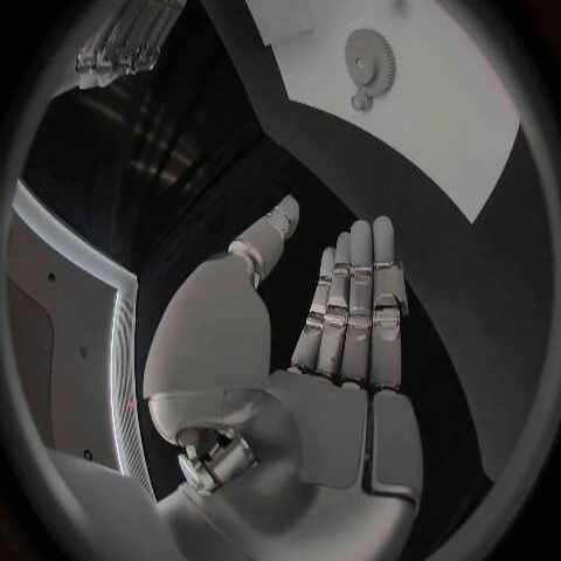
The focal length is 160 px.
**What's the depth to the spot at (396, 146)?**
12.5 centimeters

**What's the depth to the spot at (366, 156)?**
18.5 centimeters

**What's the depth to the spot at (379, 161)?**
16.8 centimeters

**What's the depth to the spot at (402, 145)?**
11.6 centimeters

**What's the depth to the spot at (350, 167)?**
24.0 centimeters

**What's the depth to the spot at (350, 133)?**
18.6 centimeters

